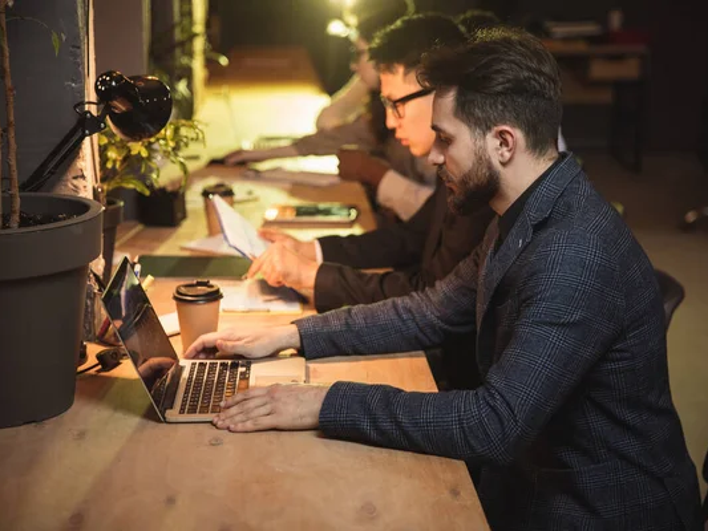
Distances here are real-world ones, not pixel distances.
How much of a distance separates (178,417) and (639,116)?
730cm

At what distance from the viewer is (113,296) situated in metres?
1.58

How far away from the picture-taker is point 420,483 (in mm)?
1418

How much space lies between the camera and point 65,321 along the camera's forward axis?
5.07 feet

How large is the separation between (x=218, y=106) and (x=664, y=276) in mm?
4308

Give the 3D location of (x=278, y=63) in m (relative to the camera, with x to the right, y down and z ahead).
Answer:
(-0.63, -1.68, 8.38)

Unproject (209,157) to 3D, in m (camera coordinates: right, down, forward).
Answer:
(-0.65, -0.48, 4.51)

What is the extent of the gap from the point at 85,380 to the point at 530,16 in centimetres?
773

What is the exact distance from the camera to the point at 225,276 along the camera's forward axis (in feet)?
8.42

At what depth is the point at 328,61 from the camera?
8.47 meters

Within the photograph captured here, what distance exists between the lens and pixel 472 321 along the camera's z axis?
2072 millimetres

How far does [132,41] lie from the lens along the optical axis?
117 inches

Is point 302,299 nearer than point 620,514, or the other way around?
point 620,514

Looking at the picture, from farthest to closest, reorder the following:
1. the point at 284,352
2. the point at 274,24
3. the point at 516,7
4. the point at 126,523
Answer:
the point at 274,24, the point at 516,7, the point at 284,352, the point at 126,523

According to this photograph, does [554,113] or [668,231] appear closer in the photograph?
[554,113]

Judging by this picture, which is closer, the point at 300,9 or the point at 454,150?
the point at 454,150

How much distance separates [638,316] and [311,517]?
25.8 inches

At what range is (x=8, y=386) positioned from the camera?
153 centimetres

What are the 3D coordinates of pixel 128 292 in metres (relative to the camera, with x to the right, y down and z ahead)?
(-0.37, 0.04, 1.67)

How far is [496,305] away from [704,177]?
7.13 metres

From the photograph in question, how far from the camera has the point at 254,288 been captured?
8.04ft

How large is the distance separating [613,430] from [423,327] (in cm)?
47

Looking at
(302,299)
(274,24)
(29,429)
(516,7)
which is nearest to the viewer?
(29,429)
